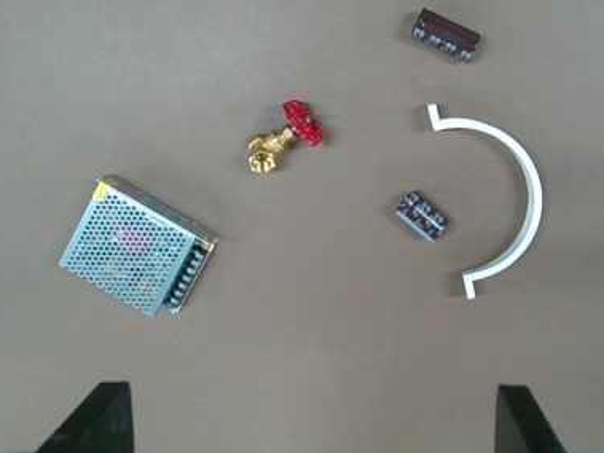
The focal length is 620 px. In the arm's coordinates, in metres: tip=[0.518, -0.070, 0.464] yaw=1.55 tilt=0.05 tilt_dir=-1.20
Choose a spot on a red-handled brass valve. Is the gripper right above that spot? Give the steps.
Red-handled brass valve: pixel (303, 126)
Going straight down, the gripper lands at: (363, 197)
Error right in the image: about -0.054 m
Error up in the image: about 0.074 m
Image right, in the arm's axes = (cos(yaw), sin(yaw)) = (cos(1.55), sin(1.55)) = (0.021, 1.000)
Image up, in the arm's axes = (-sin(yaw), cos(yaw)) = (-1.000, 0.021)
Move = error right * image right + error up * image up = -0.054 * (0.021, 1.000) + 0.074 * (-1.000, 0.021) = (-0.075, -0.052) m
New position = tip + move = (0.518, -0.070) + (-0.075, -0.052) = (0.443, -0.122) m
Length of the move = sqrt((-0.075)^2 + (-0.052)^2) = 0.091 m
Lined up (within 0.02 m)? 0.091 >= 0.02, so no
